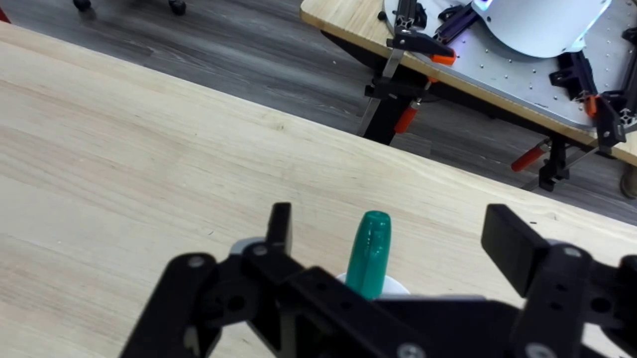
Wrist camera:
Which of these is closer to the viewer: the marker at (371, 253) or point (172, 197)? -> Going with the marker at (371, 253).
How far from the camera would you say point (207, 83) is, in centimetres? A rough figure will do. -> 148 centimetres from the camera.
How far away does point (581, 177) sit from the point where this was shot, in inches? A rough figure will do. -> 60 inches.
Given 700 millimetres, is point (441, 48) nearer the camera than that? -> yes
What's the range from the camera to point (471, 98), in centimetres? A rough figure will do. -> The camera is 60 centimetres from point (471, 98).
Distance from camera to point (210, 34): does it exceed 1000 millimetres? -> yes
